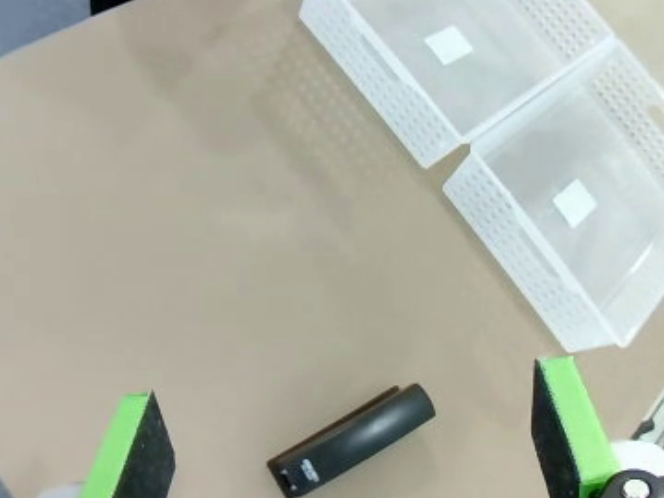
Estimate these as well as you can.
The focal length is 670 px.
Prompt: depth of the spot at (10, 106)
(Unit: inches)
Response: about 19.0 in

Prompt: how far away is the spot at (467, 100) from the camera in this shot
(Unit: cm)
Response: about 65.2 cm

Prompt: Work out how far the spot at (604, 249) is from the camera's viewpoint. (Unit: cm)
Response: about 64.8 cm

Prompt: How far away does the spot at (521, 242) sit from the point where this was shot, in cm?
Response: about 55.1 cm

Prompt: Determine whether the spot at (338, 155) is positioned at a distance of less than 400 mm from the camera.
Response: no

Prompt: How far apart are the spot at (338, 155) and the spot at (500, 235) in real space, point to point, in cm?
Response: about 15.7 cm

